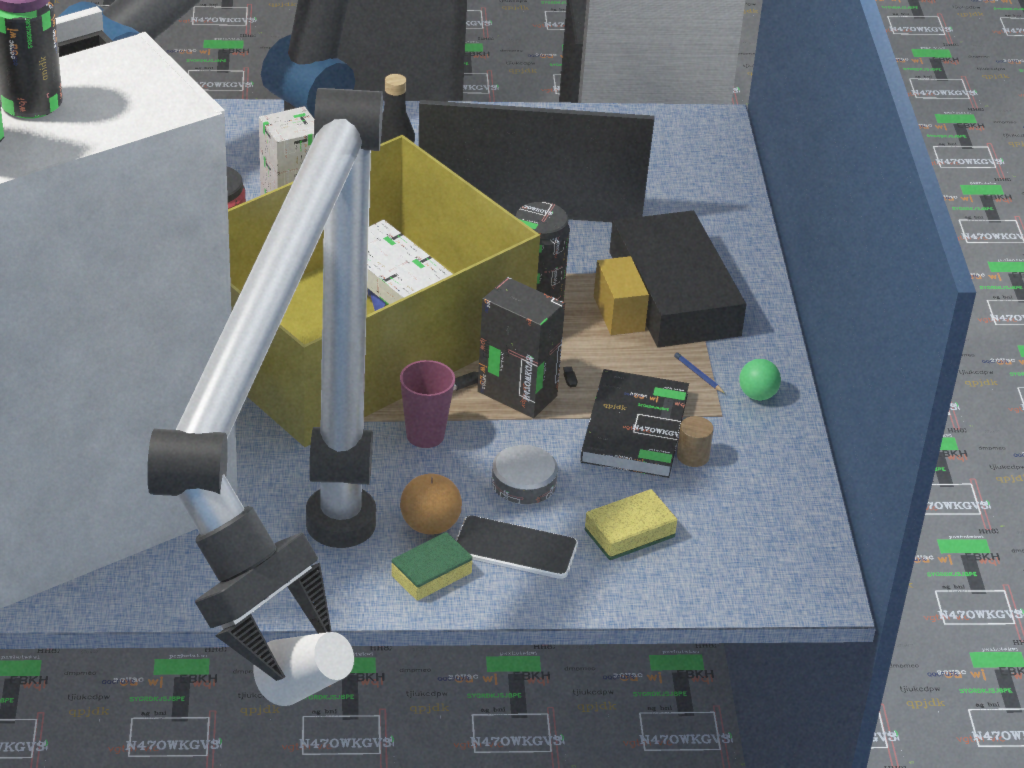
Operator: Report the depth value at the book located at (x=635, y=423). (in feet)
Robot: 10
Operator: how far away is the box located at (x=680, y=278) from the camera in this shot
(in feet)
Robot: 11
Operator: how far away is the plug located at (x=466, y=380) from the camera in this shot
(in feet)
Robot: 10
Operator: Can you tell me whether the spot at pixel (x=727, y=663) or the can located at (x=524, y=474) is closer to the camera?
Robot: can located at (x=524, y=474)
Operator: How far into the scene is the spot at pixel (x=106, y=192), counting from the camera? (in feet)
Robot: 8
